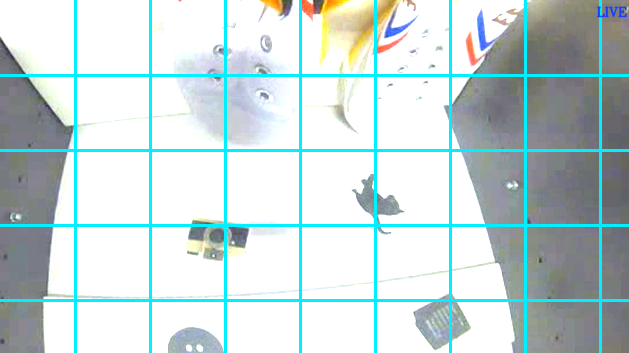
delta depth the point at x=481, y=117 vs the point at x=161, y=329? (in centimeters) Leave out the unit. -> 5.4
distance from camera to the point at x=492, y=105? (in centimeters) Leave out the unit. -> 25.6
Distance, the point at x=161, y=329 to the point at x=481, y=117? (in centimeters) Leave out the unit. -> 28.9
